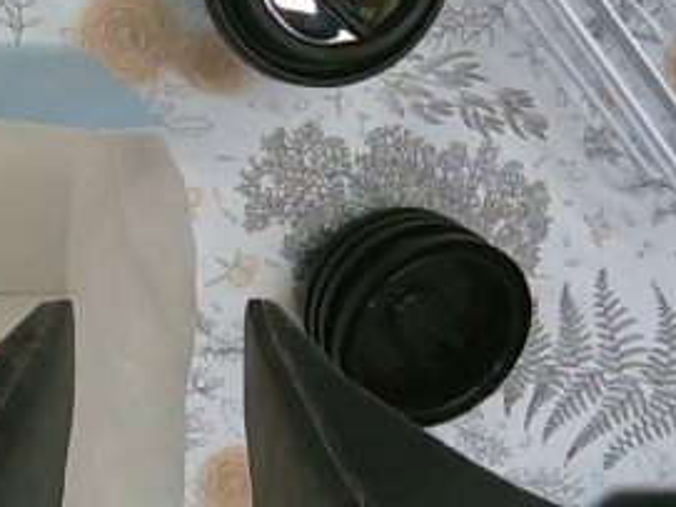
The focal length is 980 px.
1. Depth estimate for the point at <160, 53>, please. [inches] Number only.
16.7
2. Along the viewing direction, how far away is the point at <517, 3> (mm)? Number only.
470
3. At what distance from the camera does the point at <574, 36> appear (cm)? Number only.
48.2
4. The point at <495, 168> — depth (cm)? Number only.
48.5
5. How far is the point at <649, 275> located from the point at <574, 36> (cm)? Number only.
12.8
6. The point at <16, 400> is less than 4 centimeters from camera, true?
no
